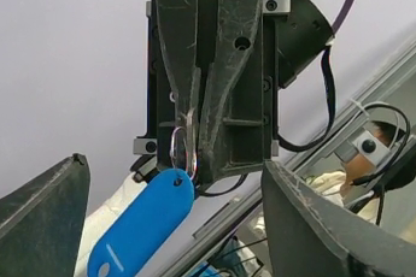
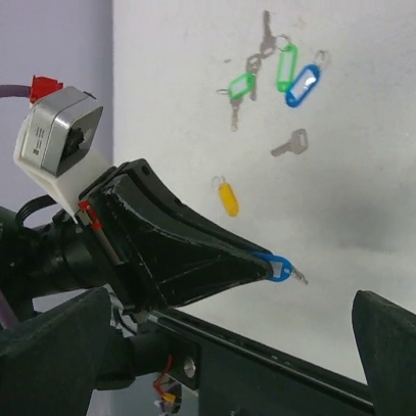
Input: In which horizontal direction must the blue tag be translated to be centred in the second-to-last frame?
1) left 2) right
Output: 2)
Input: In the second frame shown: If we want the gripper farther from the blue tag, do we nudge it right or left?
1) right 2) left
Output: 2)
